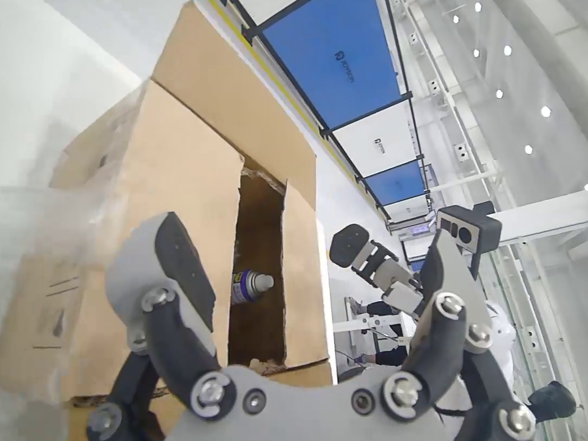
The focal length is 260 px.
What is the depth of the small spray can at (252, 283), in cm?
32.1
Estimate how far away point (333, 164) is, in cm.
344.8
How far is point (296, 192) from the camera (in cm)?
40.4
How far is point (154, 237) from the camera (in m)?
0.089
